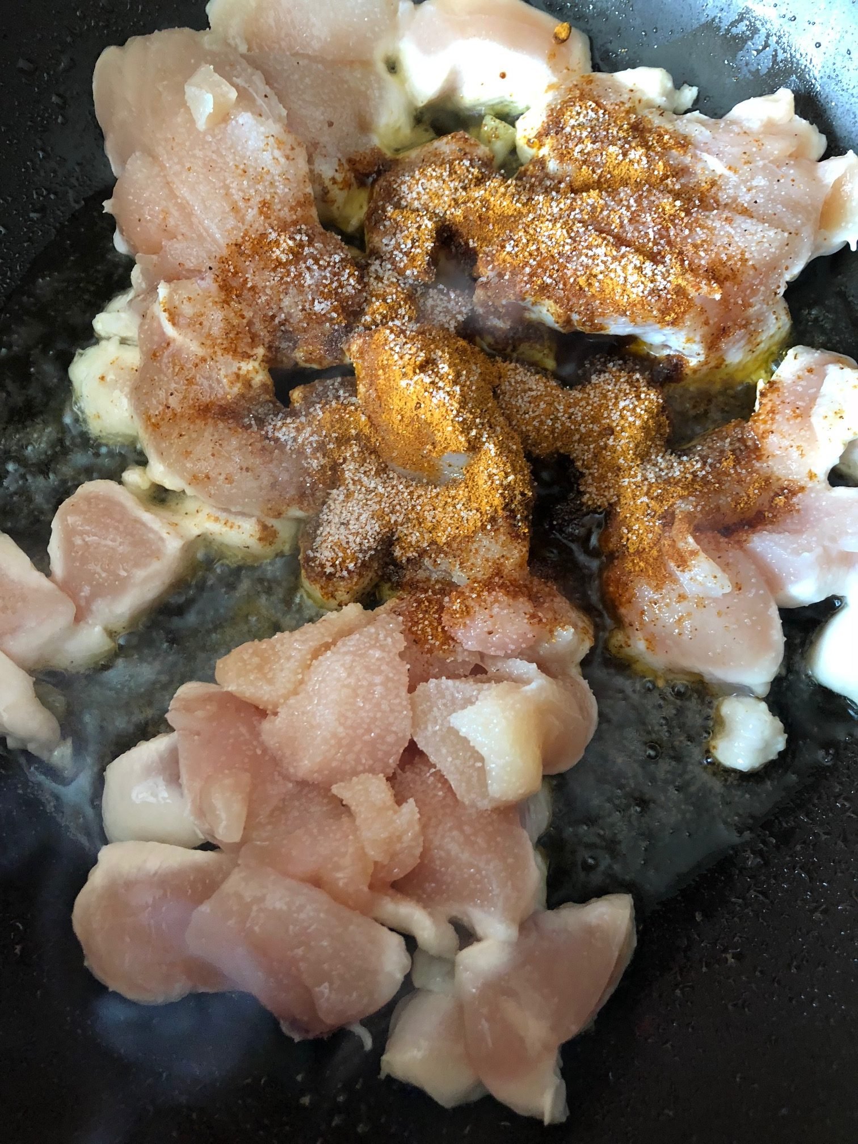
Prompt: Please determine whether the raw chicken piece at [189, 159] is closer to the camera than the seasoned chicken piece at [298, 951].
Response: No.

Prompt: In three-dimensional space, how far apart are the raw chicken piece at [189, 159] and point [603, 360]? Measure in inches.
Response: 3.9 inches.

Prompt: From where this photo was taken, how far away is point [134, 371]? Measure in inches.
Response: 10.1 inches.

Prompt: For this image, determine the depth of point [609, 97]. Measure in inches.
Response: 10.3 inches.

